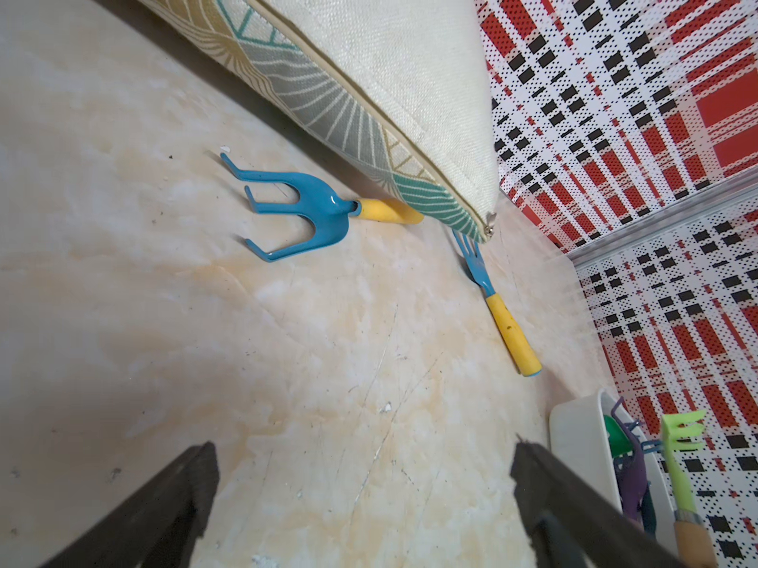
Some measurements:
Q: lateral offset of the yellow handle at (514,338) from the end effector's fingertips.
right: 18.8 cm
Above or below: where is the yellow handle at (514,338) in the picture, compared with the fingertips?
above
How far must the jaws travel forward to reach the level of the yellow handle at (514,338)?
26.1 cm
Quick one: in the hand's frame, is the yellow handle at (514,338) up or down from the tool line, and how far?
down: 15.0 cm
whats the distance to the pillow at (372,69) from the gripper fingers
19.5 cm
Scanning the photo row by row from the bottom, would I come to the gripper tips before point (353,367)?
yes
